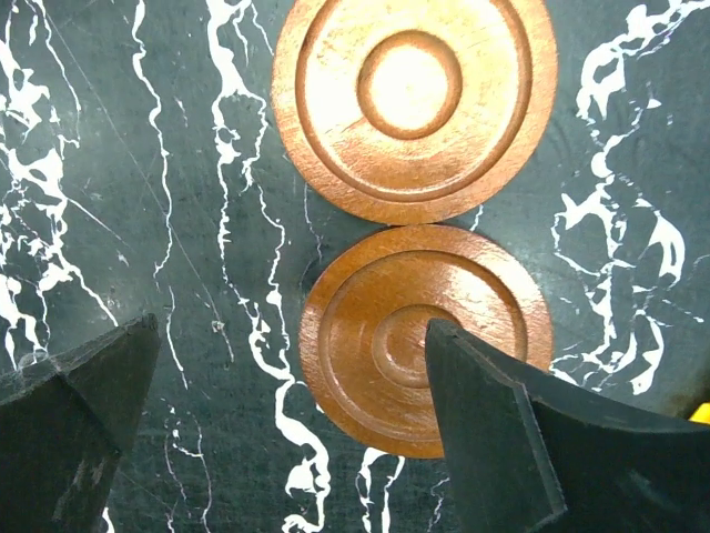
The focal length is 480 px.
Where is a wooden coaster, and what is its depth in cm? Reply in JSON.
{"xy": [424, 272], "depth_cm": 20.6}
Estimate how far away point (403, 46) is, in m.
0.187
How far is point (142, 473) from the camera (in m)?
0.260
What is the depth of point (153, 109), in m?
0.213
